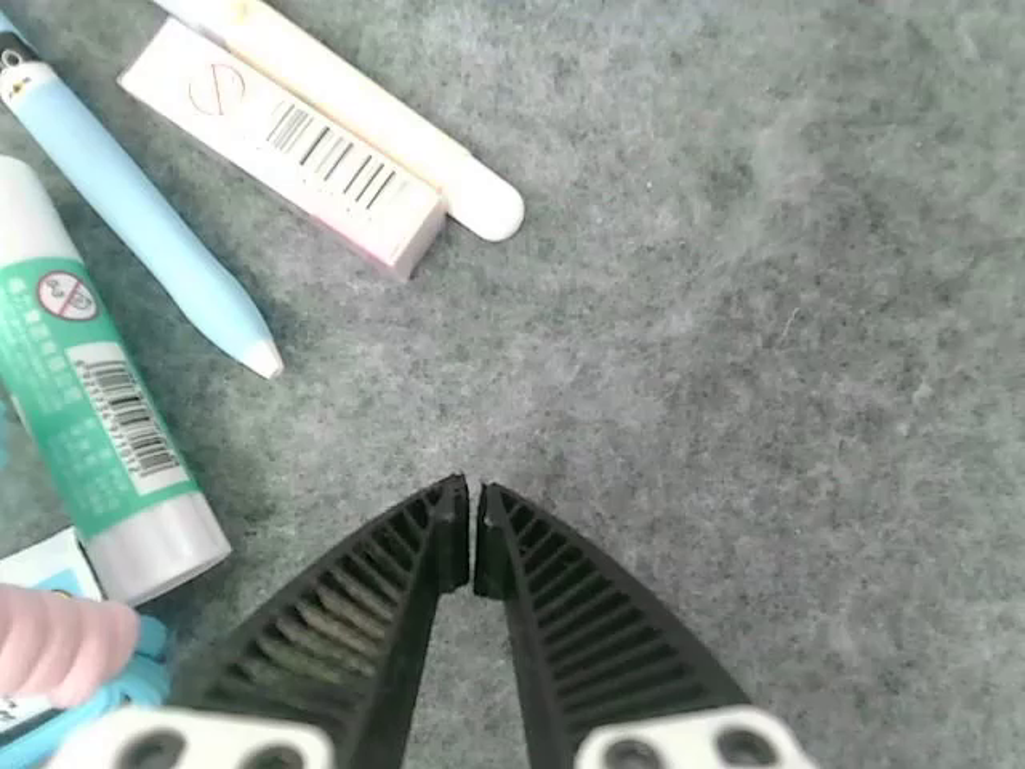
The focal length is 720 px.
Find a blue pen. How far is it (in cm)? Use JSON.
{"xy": [144, 226], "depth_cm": 13.2}
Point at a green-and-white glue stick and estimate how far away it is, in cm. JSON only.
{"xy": [90, 409], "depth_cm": 12.0}
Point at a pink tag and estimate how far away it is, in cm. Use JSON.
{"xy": [56, 641], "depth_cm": 10.1}
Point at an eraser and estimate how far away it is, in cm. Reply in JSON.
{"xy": [281, 141], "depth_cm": 12.7}
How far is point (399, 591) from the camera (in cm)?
10.2
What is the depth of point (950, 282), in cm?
13.9
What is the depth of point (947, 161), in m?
0.142
